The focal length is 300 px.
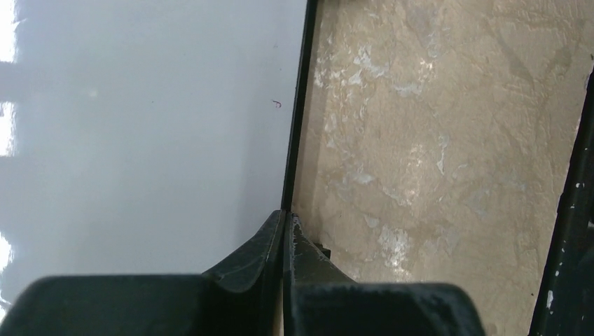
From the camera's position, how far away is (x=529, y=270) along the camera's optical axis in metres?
0.173

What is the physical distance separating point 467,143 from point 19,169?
0.268 m

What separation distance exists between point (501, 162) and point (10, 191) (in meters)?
0.294

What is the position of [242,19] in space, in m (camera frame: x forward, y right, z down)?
(0.169, -0.033, -0.086)

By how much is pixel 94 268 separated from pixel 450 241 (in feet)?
0.711

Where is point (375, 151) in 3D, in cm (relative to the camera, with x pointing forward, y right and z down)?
(17.2, 4.2, -1.1)

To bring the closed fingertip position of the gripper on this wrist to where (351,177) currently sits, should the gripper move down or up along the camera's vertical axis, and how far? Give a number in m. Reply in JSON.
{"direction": "up", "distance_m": 0.020}

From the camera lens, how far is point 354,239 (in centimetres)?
17.6

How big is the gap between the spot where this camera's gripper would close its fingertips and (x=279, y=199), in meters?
0.029

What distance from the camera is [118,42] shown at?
174mm

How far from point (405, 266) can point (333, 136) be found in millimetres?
87

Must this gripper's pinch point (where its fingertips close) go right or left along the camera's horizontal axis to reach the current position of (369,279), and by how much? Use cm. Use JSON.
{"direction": "right", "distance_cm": 4.8}

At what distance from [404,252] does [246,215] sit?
0.312 ft

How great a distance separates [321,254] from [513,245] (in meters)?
0.142

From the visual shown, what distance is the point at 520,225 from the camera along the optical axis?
171 mm

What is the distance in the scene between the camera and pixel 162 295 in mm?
32

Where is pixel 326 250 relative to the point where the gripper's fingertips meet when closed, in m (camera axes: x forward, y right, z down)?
(0.026, 0.022, 0.022)

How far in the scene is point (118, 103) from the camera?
177mm

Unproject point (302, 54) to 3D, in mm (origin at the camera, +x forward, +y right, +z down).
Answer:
(170, 1, -65)

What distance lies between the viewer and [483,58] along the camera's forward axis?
165 millimetres

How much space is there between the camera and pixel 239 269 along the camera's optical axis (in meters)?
0.081

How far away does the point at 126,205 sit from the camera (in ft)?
0.594
